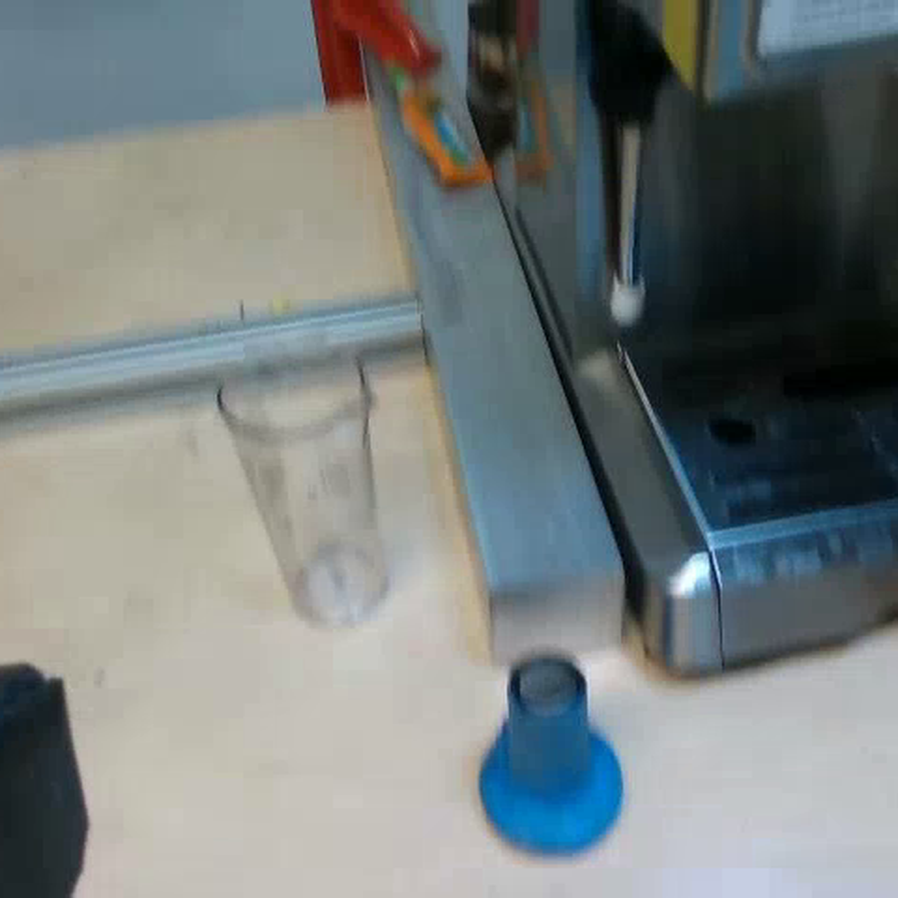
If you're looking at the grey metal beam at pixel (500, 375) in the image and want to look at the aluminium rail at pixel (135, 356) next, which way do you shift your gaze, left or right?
left
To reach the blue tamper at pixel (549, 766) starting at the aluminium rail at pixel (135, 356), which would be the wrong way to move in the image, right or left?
left
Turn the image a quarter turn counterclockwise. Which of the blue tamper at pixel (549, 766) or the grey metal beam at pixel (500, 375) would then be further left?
the grey metal beam
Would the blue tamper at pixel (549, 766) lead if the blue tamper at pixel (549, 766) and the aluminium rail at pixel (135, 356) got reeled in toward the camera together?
yes
